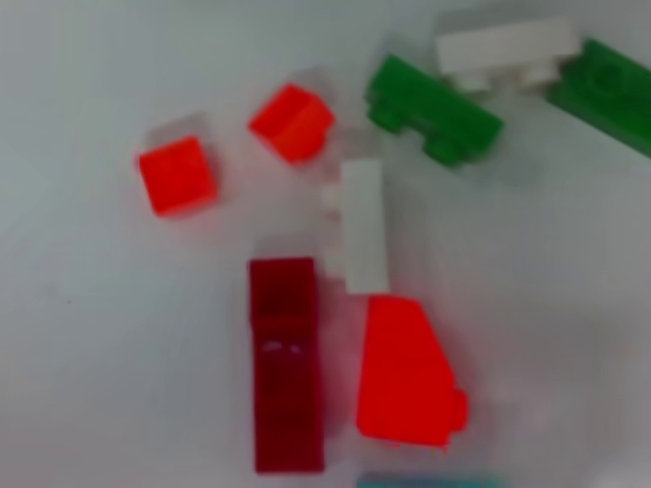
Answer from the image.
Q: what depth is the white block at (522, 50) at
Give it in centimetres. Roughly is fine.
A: The range from the camera to the white block at (522, 50) is 19 cm.
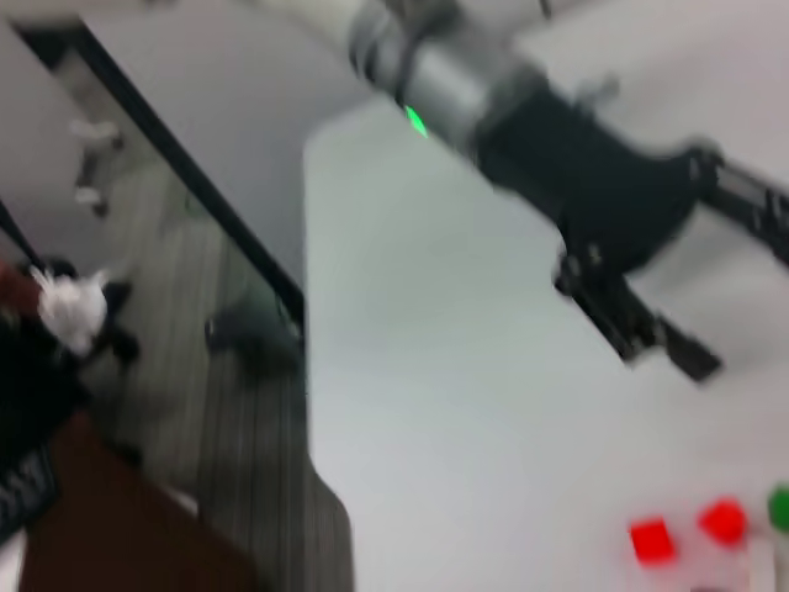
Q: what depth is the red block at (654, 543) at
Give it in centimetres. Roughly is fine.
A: The range from the camera to the red block at (654, 543) is 32 cm.
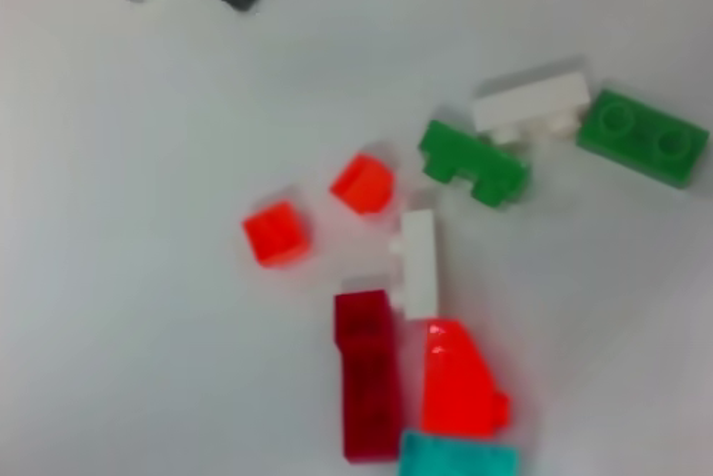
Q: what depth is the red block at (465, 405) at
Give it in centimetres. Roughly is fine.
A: The range from the camera to the red block at (465, 405) is 24 cm.
